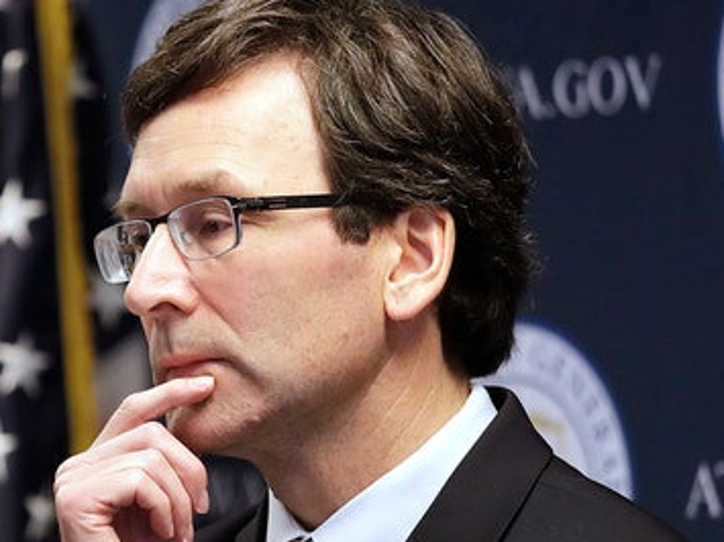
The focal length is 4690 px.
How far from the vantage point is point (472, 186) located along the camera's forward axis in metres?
4.78

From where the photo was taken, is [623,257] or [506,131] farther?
[623,257]

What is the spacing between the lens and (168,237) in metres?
4.53

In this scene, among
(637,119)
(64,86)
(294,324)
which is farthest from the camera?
(64,86)

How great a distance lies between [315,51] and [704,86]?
73.4 inches

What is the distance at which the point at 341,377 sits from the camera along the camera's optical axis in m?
4.60

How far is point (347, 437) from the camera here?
4.66 meters

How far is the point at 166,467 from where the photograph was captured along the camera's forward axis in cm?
466

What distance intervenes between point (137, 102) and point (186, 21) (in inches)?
4.6

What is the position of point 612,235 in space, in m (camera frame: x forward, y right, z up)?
(6.76, 0.36, 0.05)

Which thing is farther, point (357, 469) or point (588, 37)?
point (588, 37)

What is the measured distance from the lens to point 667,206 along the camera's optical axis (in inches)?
259

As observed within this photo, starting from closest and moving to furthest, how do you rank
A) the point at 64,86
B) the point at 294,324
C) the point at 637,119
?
the point at 294,324
the point at 637,119
the point at 64,86

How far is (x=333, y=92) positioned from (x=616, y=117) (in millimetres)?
2154

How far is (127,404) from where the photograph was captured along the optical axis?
4766 mm

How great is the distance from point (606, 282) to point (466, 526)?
7.40 ft

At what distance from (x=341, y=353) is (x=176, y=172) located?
244 mm

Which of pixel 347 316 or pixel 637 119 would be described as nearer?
pixel 347 316

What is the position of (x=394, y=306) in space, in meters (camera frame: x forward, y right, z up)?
(4.65, 0.03, -0.04)

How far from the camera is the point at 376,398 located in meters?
4.68

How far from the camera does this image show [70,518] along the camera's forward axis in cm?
475

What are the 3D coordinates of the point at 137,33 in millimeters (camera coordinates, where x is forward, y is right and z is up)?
(8313, -397, 421)

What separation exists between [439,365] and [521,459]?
20 centimetres
